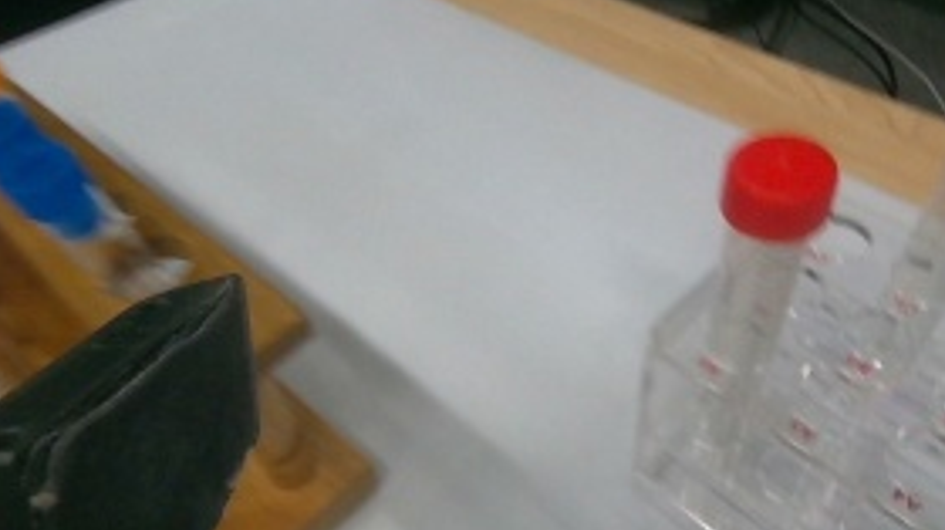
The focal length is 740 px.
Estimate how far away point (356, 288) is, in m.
0.294
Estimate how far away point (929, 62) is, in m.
1.492
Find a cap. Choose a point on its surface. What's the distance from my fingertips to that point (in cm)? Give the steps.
Where the fingertips would meet: at (593, 305), depth ~ 11.2 cm
Cap: at (781, 170), depth ~ 13.5 cm
Ahead = object depth - fingertip depth = 13.5 - 11.2 = 2.3 cm
Right of the fingertips ~ 3.6 cm
Down from the fingertips ~ -2.3 cm
Total distance = sqrt(ahead**2 + right**2 + down**2) = sqrt(2.3**2 + 3.6**2 + (-2.3)**2) = 4.9 cm
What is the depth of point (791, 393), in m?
0.169
